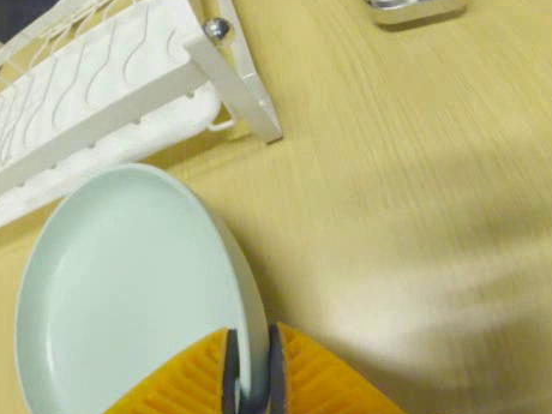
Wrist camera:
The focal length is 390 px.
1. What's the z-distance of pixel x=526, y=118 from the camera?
roughly 17.0 centimeters
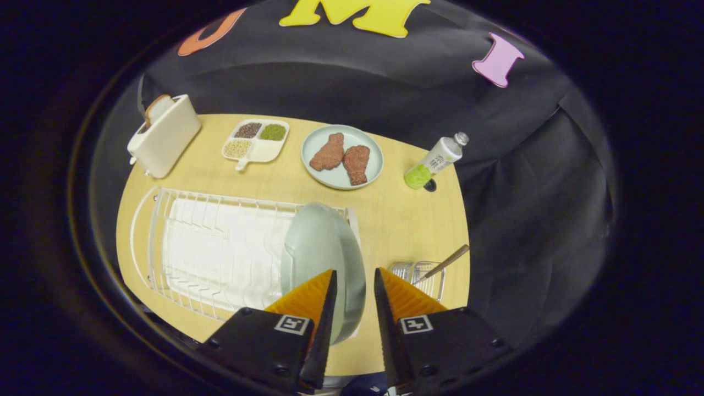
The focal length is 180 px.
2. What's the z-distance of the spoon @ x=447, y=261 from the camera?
roughly 25.2 centimeters
